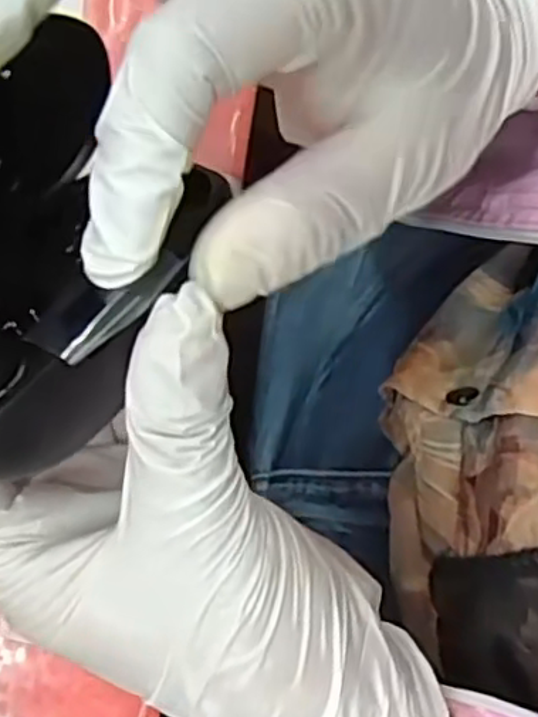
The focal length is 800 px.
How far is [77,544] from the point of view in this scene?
0.178m

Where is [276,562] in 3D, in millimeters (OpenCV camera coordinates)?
(1, 42, 172)

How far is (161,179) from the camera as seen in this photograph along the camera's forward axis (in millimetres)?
140

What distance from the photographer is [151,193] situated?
0.140 metres

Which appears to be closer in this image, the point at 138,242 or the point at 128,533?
the point at 138,242

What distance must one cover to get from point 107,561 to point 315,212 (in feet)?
0.279

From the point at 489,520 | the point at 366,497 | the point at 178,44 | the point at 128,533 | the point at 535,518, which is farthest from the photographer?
the point at 366,497

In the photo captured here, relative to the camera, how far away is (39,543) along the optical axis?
0.586 ft

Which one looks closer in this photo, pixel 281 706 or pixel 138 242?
pixel 138 242

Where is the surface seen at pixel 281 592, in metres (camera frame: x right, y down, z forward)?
(0.002, 0.048, 0.172)

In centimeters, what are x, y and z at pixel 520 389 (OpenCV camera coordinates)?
(7.1, 0.8, 23.5)

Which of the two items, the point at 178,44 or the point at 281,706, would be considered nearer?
the point at 178,44

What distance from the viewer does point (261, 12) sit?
13.6cm

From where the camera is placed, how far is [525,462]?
0.226 metres

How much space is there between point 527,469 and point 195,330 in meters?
0.120

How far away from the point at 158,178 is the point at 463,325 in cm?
18.6

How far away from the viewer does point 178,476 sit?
158mm

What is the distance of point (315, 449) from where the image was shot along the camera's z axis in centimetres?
37.2

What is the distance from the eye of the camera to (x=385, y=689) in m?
0.191

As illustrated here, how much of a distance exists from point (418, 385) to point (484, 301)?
0.047 meters

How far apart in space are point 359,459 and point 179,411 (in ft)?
0.706

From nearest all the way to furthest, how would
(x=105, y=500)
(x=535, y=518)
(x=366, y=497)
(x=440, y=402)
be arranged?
(x=105, y=500), (x=535, y=518), (x=440, y=402), (x=366, y=497)

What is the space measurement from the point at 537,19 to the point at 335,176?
0.088 meters
